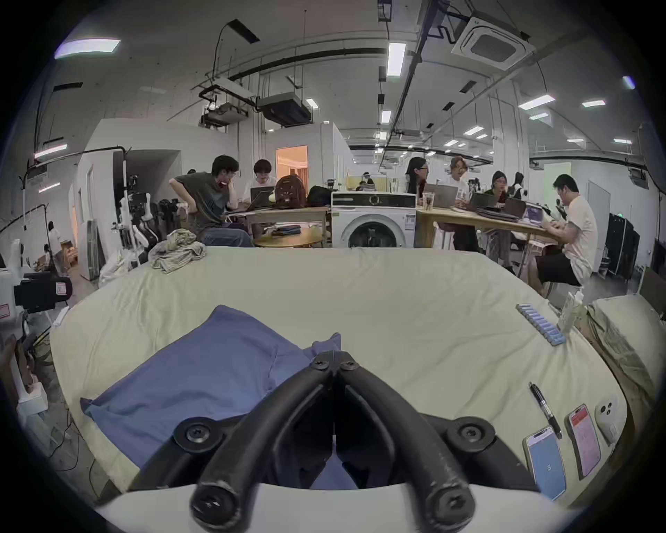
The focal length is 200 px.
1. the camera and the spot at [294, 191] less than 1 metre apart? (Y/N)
N
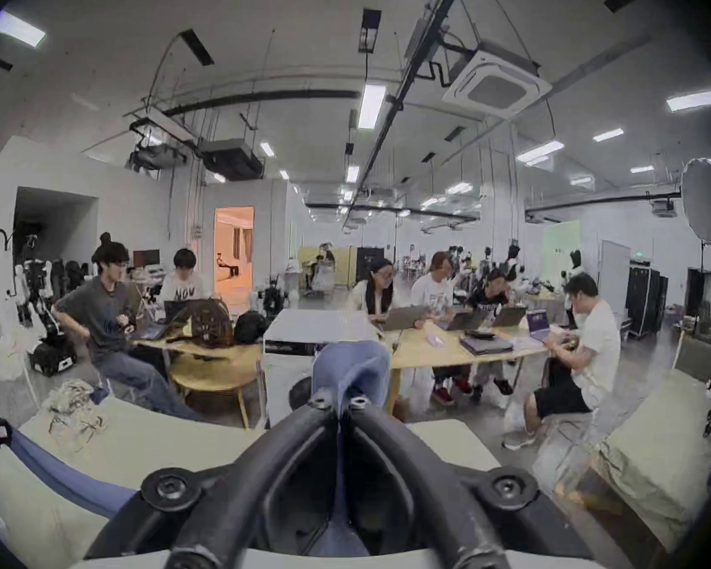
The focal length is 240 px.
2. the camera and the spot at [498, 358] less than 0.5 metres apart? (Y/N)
N
